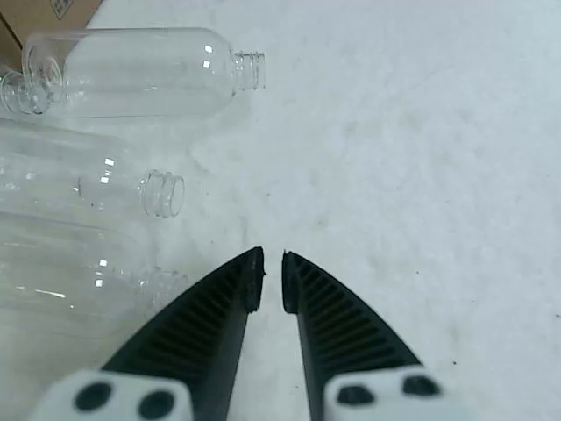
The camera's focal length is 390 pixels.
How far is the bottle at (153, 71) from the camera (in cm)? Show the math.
Actual size ≈ 13.9 cm
Endpoints: (9, 73), (264, 71)
Apparent size = √((264 - 9)² + (73 - 71)²) = 255 px
Distance = focal length × actual size / apparent size = 390 × 13.9 / 255 = 21.3 cm
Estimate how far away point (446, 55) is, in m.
0.249
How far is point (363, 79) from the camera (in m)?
0.235
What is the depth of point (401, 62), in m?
0.244
